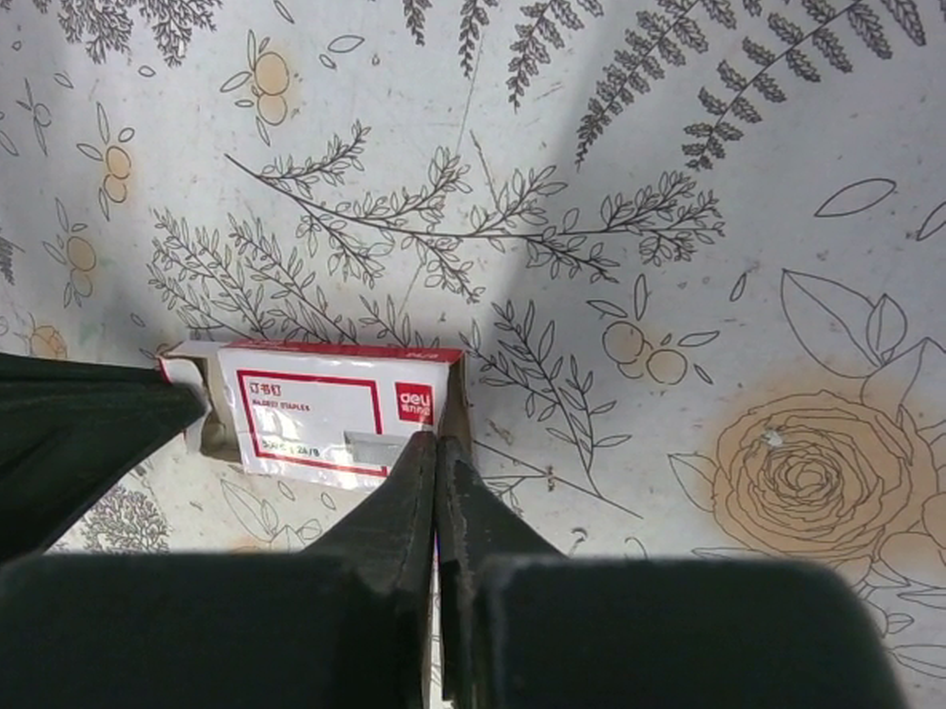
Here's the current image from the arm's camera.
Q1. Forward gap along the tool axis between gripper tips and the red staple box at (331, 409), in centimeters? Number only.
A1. 1.2

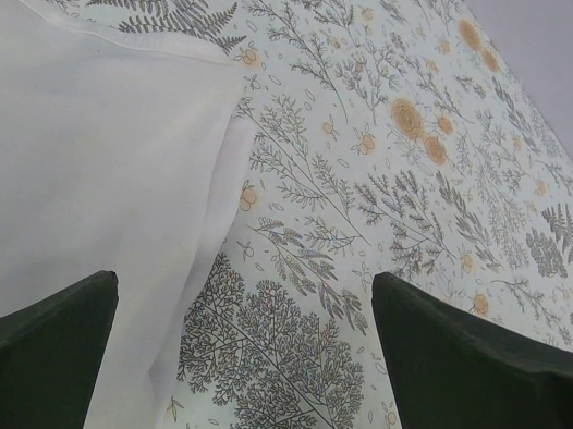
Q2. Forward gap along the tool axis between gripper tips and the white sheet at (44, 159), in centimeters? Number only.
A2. 6.7

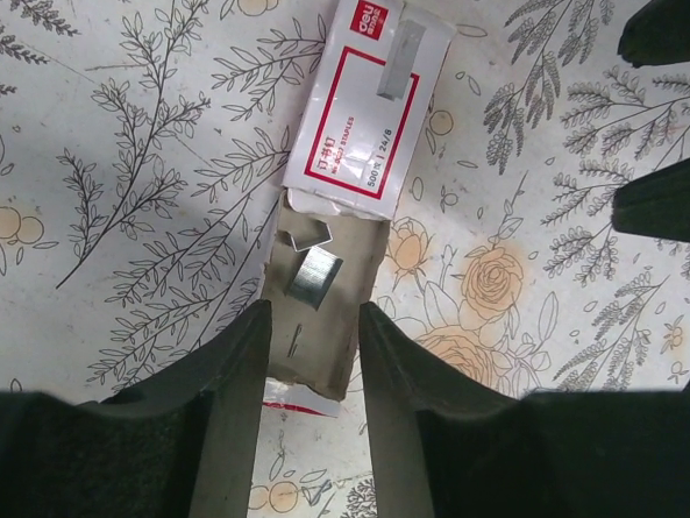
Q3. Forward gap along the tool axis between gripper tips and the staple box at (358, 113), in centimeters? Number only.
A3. 4.6

